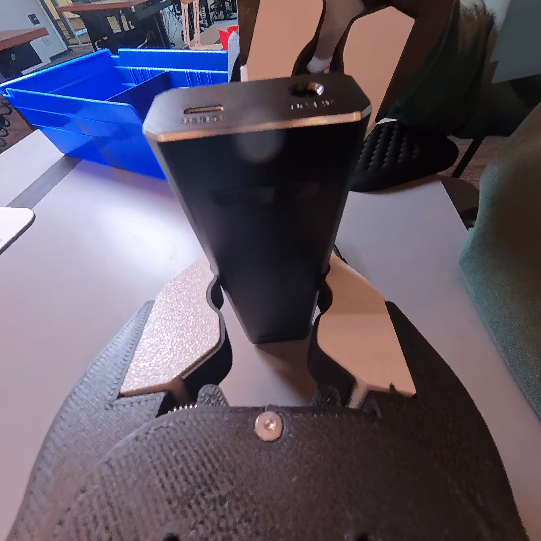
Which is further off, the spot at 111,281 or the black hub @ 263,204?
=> the spot at 111,281
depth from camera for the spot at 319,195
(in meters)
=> 0.069m
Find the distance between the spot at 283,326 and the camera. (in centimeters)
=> 15.2cm
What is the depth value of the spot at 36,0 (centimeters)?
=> 381.1cm
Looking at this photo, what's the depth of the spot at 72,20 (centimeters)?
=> 431.2cm
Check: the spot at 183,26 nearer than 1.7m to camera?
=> yes
